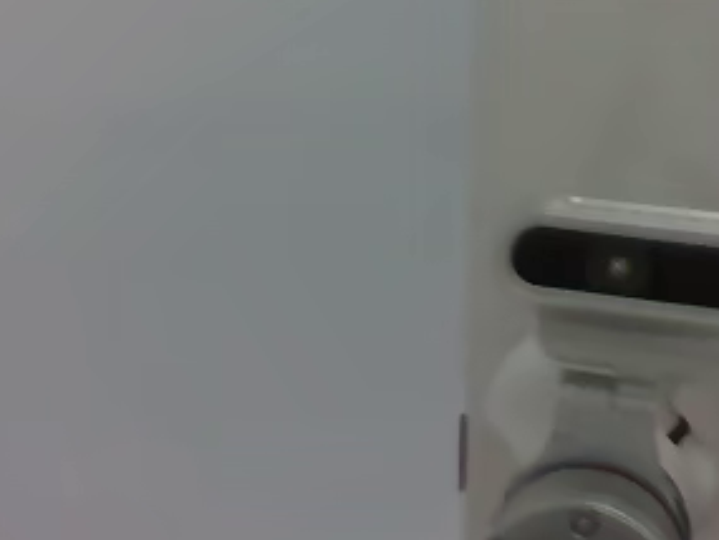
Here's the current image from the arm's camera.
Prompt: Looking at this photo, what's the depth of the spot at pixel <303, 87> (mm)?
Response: 823 millimetres.

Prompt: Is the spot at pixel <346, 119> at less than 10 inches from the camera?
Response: no

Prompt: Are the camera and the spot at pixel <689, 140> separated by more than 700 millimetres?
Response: yes

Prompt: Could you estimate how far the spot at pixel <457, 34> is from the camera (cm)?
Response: 81.4 centimetres.

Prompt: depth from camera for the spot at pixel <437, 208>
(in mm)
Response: Its depth is about 824 millimetres.

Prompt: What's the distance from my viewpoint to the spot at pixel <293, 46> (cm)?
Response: 82.1 centimetres.

